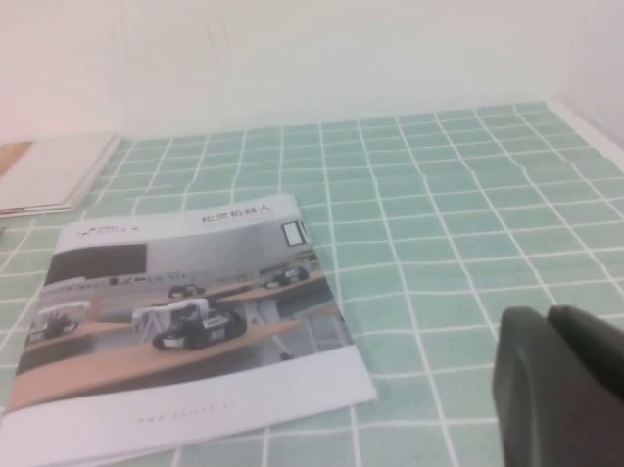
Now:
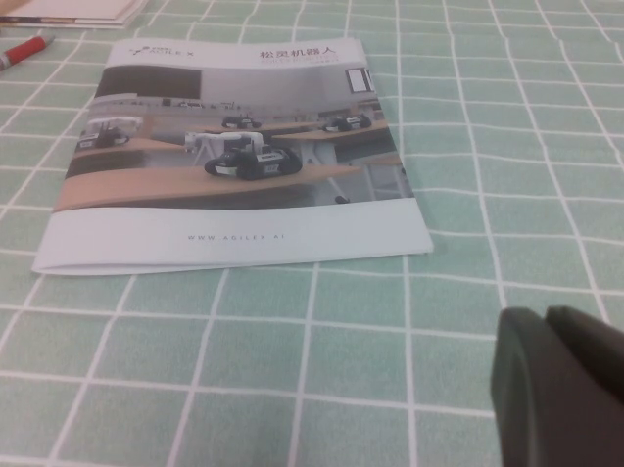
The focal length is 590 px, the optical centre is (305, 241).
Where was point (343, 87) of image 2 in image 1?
[280, 242]
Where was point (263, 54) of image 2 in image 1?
[204, 219]
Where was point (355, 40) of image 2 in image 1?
[288, 195]
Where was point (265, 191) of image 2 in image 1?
[213, 358]
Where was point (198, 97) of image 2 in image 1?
[144, 271]
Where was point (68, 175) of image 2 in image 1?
[18, 372]
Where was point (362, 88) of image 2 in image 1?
[298, 241]
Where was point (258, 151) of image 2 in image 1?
[204, 317]
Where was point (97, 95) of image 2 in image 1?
[46, 283]
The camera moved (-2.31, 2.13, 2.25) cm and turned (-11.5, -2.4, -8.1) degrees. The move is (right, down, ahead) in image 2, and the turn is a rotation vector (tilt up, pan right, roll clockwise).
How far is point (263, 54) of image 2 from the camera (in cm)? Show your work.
Same point in image 1: (204, 219)
Lens distortion: small
With the camera's turn undone = (204, 219) rotated by (11.5, 2.4, 8.1) degrees = (239, 86)
Disparity in y = 86 - 54 = 32 px
Pixels from centre = 86 - 241 = -155 px
Depth = (focal length * move down - pixels from centre * move ahead) / disparity = (590 * 2.13 - (-155) * 2.25) / 32 = (1256.7 - (-348.75)) / 32 = 1605.45 / 32 = 50.2 cm
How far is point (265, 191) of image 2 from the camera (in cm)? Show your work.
Same point in image 1: (213, 358)
Lens distortion: small
With the camera's turn undone = (213, 358) rotated by (11.5, 2.4, 8.1) degrees = (233, 226)
Disparity in y = 226 - 191 = 35 px
Pixels from centre = 226 - 241 = -15 px
Depth = (focal length * move down - pixels from centre * move ahead) / disparity = (590 * 2.13 - (-15) * 2.25) / 35 = (1256.7 - (-33.75)) / 35 = 1290.45 / 35 = 36.9 cm
